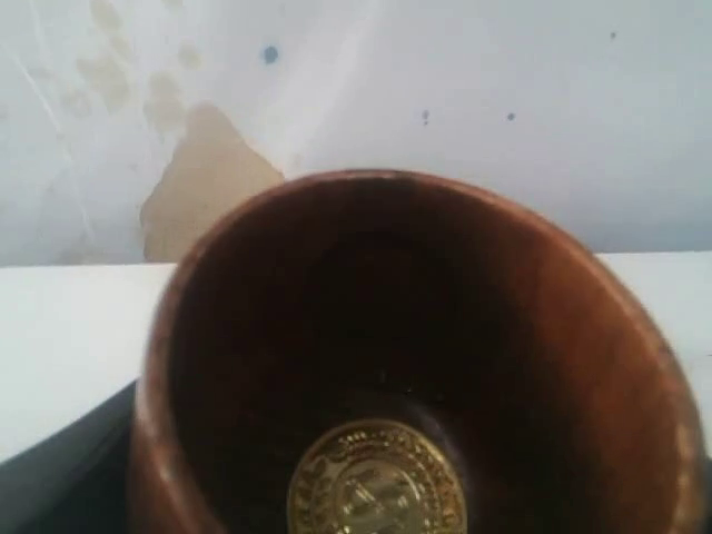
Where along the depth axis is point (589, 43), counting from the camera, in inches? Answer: 14.1in
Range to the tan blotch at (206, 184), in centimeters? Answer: 37.7cm
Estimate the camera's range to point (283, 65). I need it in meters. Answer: 0.334m
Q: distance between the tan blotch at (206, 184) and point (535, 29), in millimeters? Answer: 237mm
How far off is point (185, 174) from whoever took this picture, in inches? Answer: 14.6in
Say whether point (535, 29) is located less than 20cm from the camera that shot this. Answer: No
